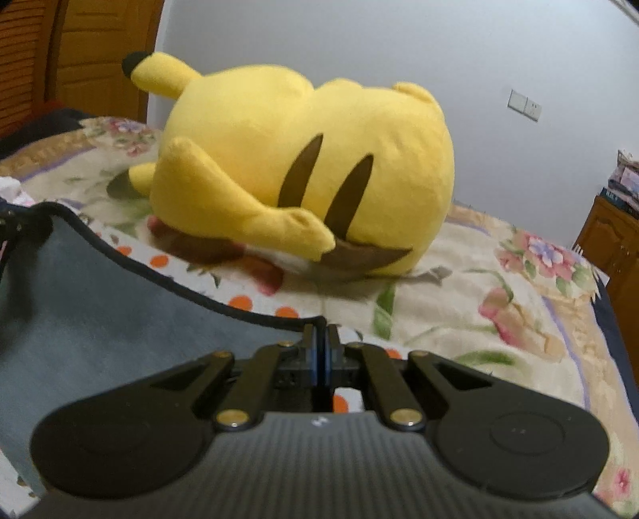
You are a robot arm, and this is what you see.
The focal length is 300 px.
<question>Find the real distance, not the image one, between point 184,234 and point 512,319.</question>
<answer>45.9 centimetres</answer>
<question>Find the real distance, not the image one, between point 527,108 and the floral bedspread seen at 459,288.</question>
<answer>120.9 centimetres</answer>
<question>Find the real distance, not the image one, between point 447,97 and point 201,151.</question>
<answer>125.3 centimetres</answer>
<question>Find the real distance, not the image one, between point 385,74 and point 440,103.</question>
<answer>27.6 centimetres</answer>
